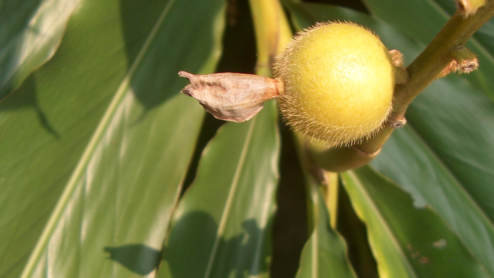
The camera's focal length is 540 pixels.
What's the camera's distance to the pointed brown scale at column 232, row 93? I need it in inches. 4.3 in
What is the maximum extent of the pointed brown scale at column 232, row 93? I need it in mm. 19 mm
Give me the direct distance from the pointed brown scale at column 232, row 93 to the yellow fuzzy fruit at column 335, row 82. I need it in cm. 2.1 cm
